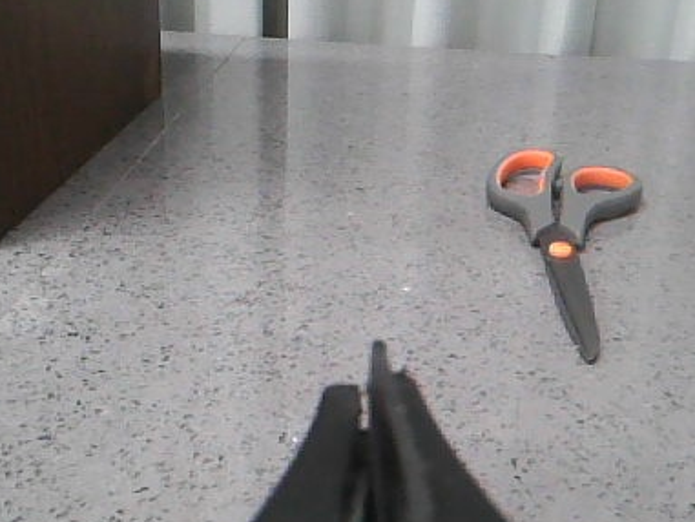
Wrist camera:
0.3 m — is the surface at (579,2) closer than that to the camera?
no
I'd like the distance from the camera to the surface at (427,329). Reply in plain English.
The surface at (427,329) appears at a camera distance of 0.340 m.
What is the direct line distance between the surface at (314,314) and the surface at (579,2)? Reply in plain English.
Between the surface at (314,314) and the surface at (579,2), the distance is 0.519 m.
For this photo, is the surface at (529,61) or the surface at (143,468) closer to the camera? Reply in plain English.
In the comparison between the surface at (529,61) and the surface at (143,468), the closer to the camera is the surface at (143,468).
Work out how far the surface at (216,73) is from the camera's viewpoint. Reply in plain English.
The depth of the surface at (216,73) is 0.664 m.
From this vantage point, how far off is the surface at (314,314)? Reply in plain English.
By my estimate, the surface at (314,314) is 0.346 m from the camera.
